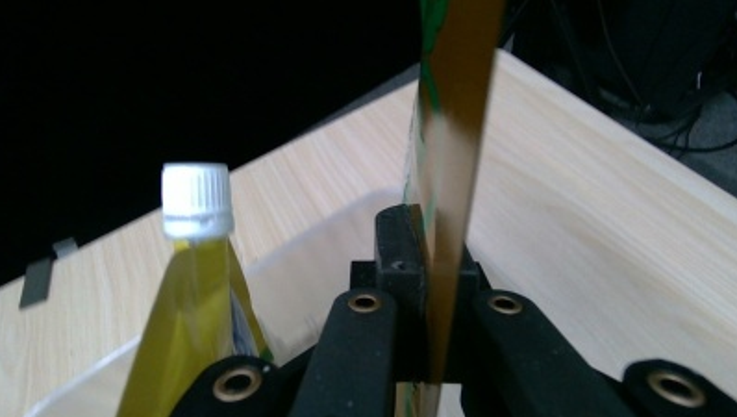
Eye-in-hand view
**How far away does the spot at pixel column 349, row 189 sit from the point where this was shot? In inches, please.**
Its depth is about 14.4 in.

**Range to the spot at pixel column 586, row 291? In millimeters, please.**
Close to 279 mm.

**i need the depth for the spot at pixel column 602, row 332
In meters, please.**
Approximately 0.261 m.

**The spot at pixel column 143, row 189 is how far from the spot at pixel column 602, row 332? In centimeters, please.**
87.8 cm

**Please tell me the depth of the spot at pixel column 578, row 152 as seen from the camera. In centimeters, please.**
About 35.3 cm.

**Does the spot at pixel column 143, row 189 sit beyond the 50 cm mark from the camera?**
yes

